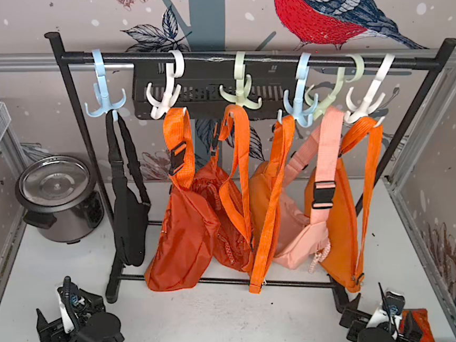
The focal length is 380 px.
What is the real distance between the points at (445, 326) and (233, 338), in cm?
51.1
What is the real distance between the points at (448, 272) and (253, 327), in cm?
55.6
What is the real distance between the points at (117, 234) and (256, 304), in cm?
38.6
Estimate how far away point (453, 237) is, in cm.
98.6
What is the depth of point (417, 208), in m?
1.16
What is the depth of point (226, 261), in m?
0.97
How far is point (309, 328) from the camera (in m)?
0.92
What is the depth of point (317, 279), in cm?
100.5
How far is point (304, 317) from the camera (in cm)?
94.3
